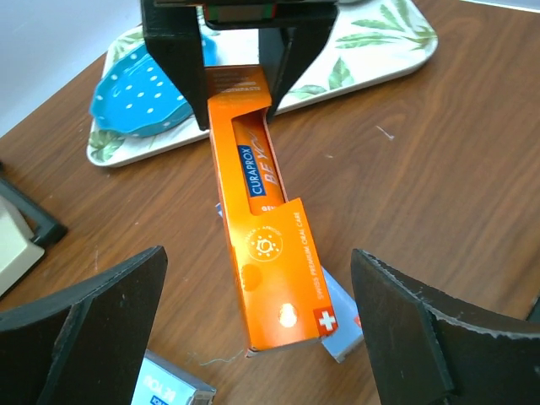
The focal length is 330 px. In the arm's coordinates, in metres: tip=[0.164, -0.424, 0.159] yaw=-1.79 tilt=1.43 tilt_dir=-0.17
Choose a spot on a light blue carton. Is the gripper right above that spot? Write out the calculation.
Light blue carton: at (348, 337)
Where the gripper would land: (257, 259)
Error right in the picture ≈ 0.029 m
Error up in the picture ≈ -0.013 m
Picture right, in the arm's axes = (cos(yaw), sin(yaw)) = (cos(-1.79), sin(-1.79)) = (-0.217, -0.976)
Picture up, in the arm's axes = (-sin(yaw), cos(yaw)) = (0.976, -0.217)
Move = error right × picture right + error up × picture up = 0.029 × (-0.217, -0.976) + (-0.013) × (0.976, -0.217) = (-0.019, -0.025) m
Goal = tip + move = (0.164, -0.424) + (-0.019, -0.025) = (0.145, -0.449) m
Distance to move = √((-0.019)² + (-0.025)²) = 0.031 m
Lined up (within 0.02 m)? 0.031 ≥ 0.02, so no
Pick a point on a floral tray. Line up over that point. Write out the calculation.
Floral tray: at (383, 40)
Where the gripper would land: (257, 259)
Error right in the picture ≈ 0.112 m
Error up in the picture ≈ 0.329 m
Picture right, in the arm's axes = (cos(yaw), sin(yaw)) = (cos(-1.79), sin(-1.79)) = (-0.217, -0.976)
Picture up, in the arm's axes = (-sin(yaw), cos(yaw)) = (0.976, -0.217)
Move = error right × picture right + error up × picture up = 0.112 × (-0.217, -0.976) + 0.329 × (0.976, -0.217) = (0.297, -0.181) m
Goal = tip + move = (0.164, -0.424) + (0.297, -0.181) = (0.461, -0.605) m
Distance to move = √(0.297² + (-0.181)²) = 0.348 m
Lined up already (within 0.02 m)? 0.348 ≥ 0.02, so no
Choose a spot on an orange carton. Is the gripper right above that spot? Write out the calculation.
Orange carton: at (288, 310)
Where the gripper would land: (257, 259)
Error right in the picture ≈ 0.014 m
Error up in the picture ≈ -0.025 m
Picture right, in the arm's axes = (cos(yaw), sin(yaw)) = (cos(-1.79), sin(-1.79)) = (-0.217, -0.976)
Picture up, in the arm's axes = (-sin(yaw), cos(yaw)) = (0.976, -0.217)
Move = error right × picture right + error up × picture up = 0.014 × (-0.217, -0.976) + (-0.025) × (0.976, -0.217) = (-0.027, -0.008) m
Goal = tip + move = (0.164, -0.424) + (-0.027, -0.008) = (0.137, -0.432) m
Distance to move = √((-0.027)² + (-0.008)²) = 0.028 m
Lined up (within 0.02 m)? 0.028 ≥ 0.02, so no
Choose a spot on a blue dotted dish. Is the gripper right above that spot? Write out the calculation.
Blue dotted dish: at (136, 103)
Where the gripper would land: (257, 259)
Error right in the picture ≈ -0.222 m
Error up in the picture ≈ 0.307 m
Picture right, in the arm's axes = (cos(yaw), sin(yaw)) = (cos(-1.79), sin(-1.79)) = (-0.217, -0.976)
Picture up, in the arm's axes = (-sin(yaw), cos(yaw)) = (0.976, -0.217)
Move = error right × picture right + error up × picture up = -0.222 × (-0.217, -0.976) + 0.307 × (0.976, -0.217) = (0.348, 0.150) m
Goal = tip + move = (0.164, -0.424) + (0.348, 0.150) = (0.512, -0.274) m
Distance to move = √(0.348² + 0.150²) = 0.379 m
Lined up (within 0.02 m)? 0.379 ≥ 0.02, so no
